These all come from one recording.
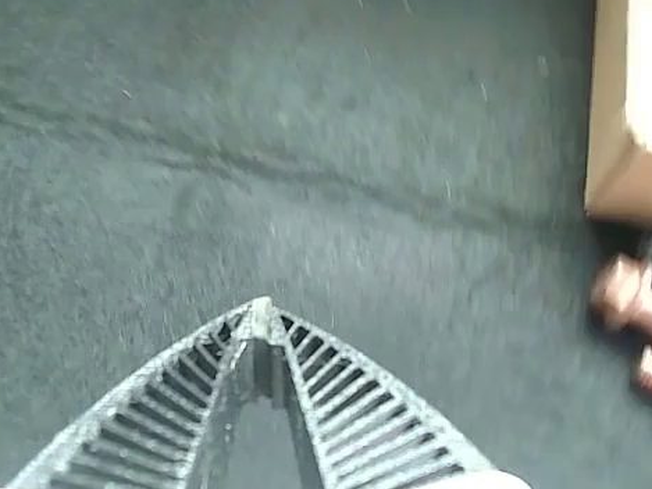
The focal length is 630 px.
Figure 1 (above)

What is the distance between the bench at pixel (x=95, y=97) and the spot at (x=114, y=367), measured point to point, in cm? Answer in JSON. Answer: {"result_cm": 8.6}
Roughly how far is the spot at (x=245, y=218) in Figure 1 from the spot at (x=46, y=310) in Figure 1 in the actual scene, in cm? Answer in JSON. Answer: {"result_cm": 6.0}
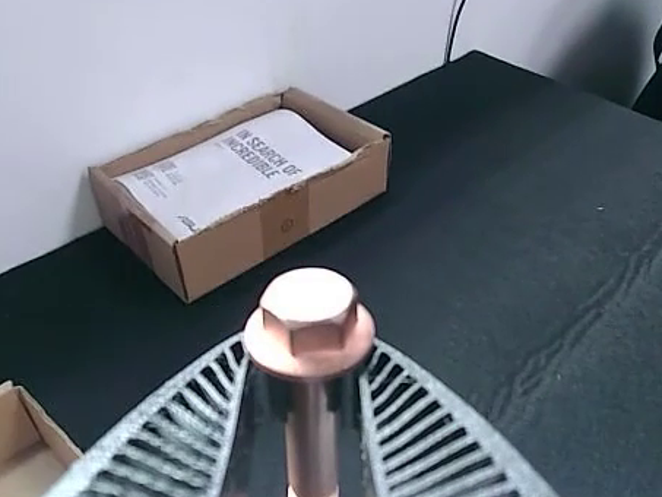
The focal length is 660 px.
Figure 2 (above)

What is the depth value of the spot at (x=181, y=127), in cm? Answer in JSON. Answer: {"result_cm": 50.3}
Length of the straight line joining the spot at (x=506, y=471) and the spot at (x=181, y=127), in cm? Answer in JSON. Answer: {"result_cm": 45.8}
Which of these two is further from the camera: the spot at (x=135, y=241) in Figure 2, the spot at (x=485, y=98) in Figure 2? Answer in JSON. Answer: {"result": "spot at (x=485, y=98) in Figure 2"}
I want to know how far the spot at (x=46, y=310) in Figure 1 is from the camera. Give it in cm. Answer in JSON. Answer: {"result_cm": 17.2}
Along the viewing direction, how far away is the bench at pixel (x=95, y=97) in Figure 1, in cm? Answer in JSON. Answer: {"result_cm": 19.8}
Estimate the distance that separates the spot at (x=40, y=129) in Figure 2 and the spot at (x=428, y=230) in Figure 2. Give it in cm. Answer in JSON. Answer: {"result_cm": 27.5}
